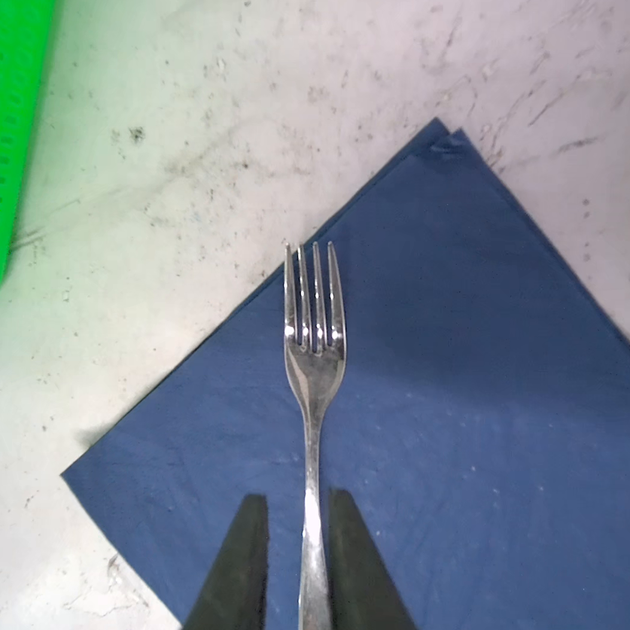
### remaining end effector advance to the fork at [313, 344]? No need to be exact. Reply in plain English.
Moving straight along its axis, the tool tip reaches the level of the fork at [313, 344] after 6 centimeters.

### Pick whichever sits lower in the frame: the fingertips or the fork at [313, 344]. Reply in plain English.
In the frame, the fingertips appear lower than the fork at [313, 344].

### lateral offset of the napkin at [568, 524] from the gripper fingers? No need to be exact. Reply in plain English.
The side offset from the fingertips to the napkin at [568, 524] works out to 10 centimeters right.

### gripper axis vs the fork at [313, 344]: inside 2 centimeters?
Yes.

